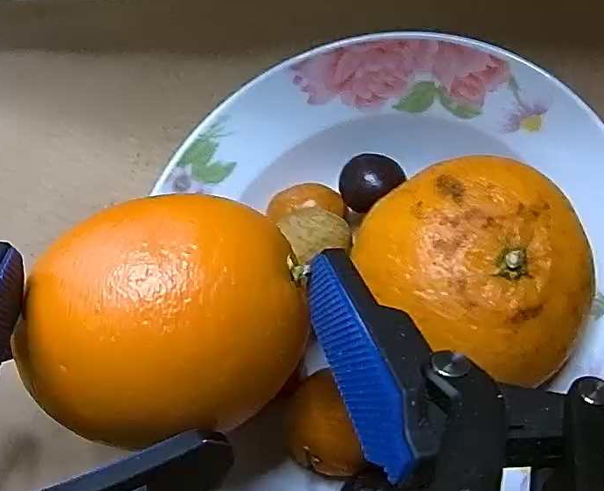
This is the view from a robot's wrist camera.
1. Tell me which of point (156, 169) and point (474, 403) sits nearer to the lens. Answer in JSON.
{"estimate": "point (474, 403)"}
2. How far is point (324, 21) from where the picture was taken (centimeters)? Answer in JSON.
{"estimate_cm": 21}
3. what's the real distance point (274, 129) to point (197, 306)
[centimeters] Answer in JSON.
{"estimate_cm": 10}
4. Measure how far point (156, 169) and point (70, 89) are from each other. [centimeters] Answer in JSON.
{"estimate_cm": 8}
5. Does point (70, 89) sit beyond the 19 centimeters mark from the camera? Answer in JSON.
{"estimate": true}
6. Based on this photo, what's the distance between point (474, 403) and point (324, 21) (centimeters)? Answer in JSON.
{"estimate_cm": 17}
